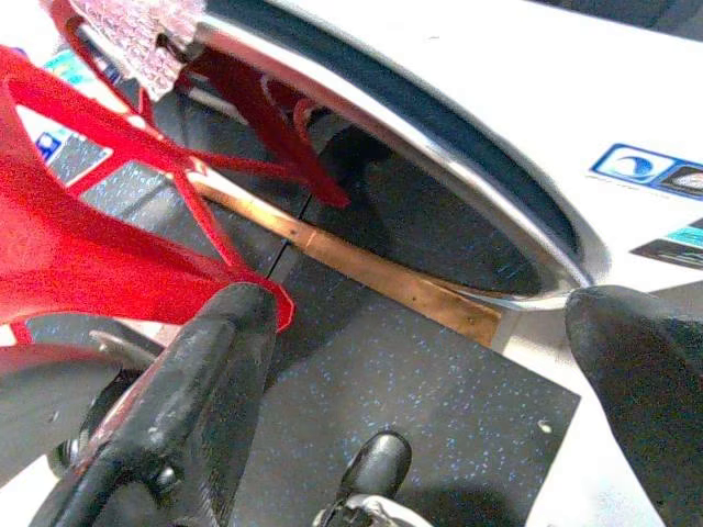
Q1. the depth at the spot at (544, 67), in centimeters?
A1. 13.4 cm

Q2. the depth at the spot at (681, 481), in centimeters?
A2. 7.0 cm

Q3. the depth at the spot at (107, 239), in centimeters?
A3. 34.2 cm

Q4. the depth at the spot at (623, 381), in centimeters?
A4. 7.9 cm

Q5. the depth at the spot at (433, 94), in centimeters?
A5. 17.3 cm

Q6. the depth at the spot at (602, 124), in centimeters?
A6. 14.7 cm

